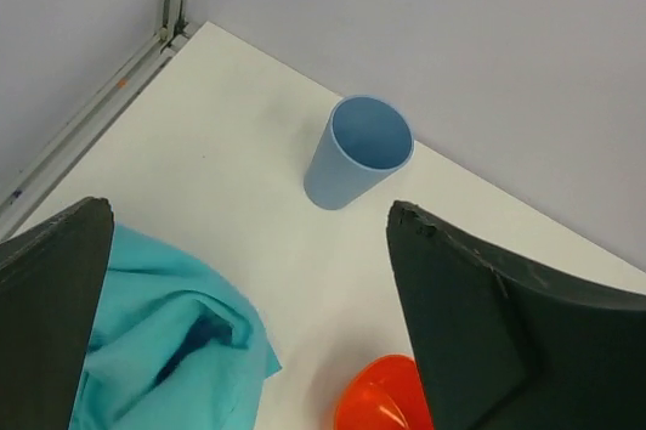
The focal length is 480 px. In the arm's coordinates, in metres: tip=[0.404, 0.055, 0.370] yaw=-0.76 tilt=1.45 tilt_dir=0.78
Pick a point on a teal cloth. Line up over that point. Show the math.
Teal cloth: at (168, 360)
Where the gripper would land: (169, 368)
Error right in the image ≈ -0.003 m
Error up in the image ≈ 0.006 m
Image right, in the arm's axes = (cos(yaw), sin(yaw)) = (cos(-0.76), sin(-0.76)) = (0.725, -0.689)
Image up, in the arm's axes = (-sin(yaw), cos(yaw)) = (0.689, 0.725)
Move = error right × image right + error up × image up = -0.003 × (0.725, -0.689) + 0.006 × (0.689, 0.725) = (0.002, 0.006) m
New position = tip + move = (0.404, 0.055) + (0.002, 0.006) = (0.406, 0.061) m
Length of the move = √(0.002² + 0.006²) = 0.006 m
Lined up before moving (within 0.02 m)? 0.006 < 0.02, so yes
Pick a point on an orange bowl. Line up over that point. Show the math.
Orange bowl: at (386, 409)
Where the gripper would land: (169, 368)
Error right in the image ≈ 0.210 m
Error up in the image ≈ -0.028 m
Image right, in the arm's axes = (cos(yaw), sin(yaw)) = (cos(-0.76), sin(-0.76)) = (0.725, -0.689)
Image up, in the arm's axes = (-sin(yaw), cos(yaw)) = (0.689, 0.725)
Move = error right × image right + error up × image up = 0.210 × (0.725, -0.689) + (-0.028) × (0.689, 0.725) = (0.133, -0.165) m
New position = tip + move = (0.404, 0.055) + (0.133, -0.165) = (0.537, -0.110) m
Length of the move = √(0.133² + (-0.165)²) = 0.212 m
Lined up before moving (within 0.02 m)? 0.212 ≥ 0.02, so no
